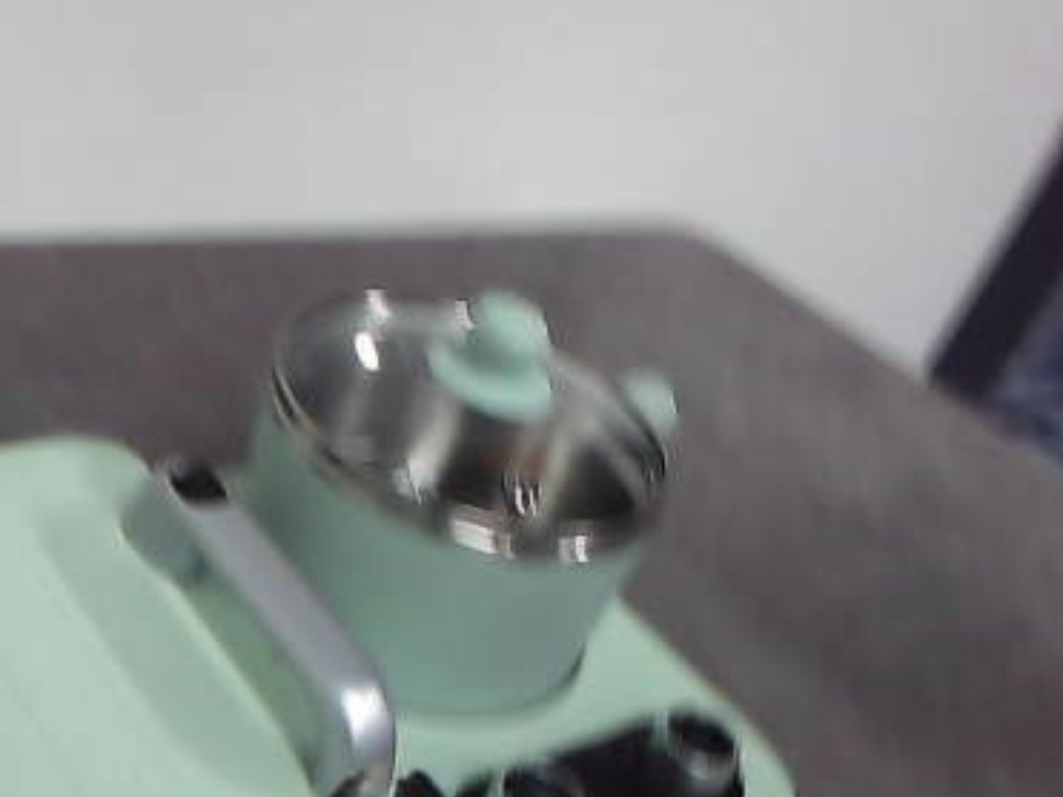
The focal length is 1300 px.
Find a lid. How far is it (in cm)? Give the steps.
Pixel: (442, 411)
Opposite edges: (293, 323), (657, 505)
Apparent size = sqrt((657 - 293)**2 + (505 - 323)**2) = 407 px
Real size ~ 15.6 cm
Distance from the camera = focal length * real size / apparent size = 1300 * 15.6 / 407 = 49.8 cm
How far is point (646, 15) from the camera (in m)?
1.01
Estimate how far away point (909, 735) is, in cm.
65.4
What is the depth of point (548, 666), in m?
0.49
